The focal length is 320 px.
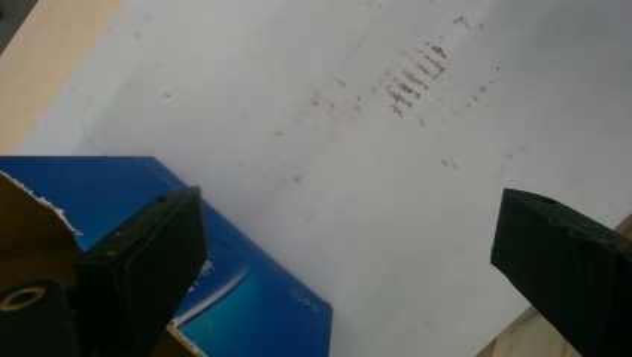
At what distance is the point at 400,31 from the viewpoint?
305mm

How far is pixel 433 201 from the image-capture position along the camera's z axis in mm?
320

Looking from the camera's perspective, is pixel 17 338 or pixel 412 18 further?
pixel 412 18

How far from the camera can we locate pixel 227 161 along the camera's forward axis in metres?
0.331

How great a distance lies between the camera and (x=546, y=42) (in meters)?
0.297

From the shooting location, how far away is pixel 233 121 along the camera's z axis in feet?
1.071

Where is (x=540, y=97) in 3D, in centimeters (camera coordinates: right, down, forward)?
(21.1, -7.7, 30.2)

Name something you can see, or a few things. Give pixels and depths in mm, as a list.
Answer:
- box (246, 296): 245 mm

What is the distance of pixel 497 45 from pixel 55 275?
0.433 meters

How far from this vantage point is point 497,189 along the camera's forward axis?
31.4 centimetres

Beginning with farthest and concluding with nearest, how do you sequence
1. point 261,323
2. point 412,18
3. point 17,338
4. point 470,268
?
1. point 470,268
2. point 412,18
3. point 261,323
4. point 17,338

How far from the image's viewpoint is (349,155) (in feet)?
1.053

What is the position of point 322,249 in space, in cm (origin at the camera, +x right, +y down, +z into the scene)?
(0.6, 7.2, 33.3)

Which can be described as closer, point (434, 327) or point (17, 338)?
point (17, 338)

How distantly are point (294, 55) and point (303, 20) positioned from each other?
3.5cm

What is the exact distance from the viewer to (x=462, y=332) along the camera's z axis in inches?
13.09

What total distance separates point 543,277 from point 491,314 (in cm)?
30.1

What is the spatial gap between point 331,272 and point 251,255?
8.6cm
